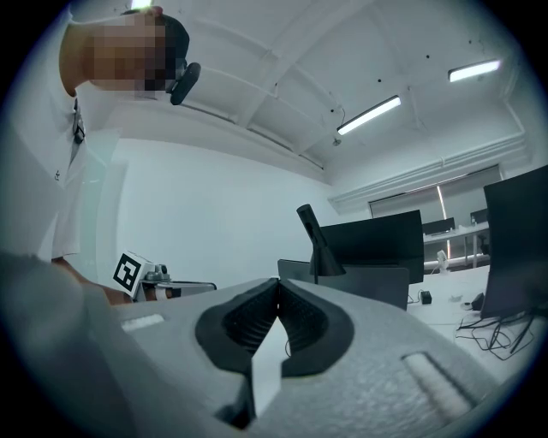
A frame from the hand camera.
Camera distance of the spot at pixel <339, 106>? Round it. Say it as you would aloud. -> one hundred eighty-six centimetres
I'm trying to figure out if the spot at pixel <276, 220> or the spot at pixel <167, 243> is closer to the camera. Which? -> the spot at pixel <167, 243>
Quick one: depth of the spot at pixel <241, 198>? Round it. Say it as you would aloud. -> one hundred eighty-five centimetres
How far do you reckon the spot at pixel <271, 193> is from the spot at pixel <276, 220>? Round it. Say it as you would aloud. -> forty-seven centimetres
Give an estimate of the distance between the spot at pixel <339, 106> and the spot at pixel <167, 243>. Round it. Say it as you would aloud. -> three hundred forty-six centimetres
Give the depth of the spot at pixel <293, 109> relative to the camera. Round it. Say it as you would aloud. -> two hundred fourteen centimetres
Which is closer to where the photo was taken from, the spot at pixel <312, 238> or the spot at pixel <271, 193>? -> the spot at pixel <312, 238>
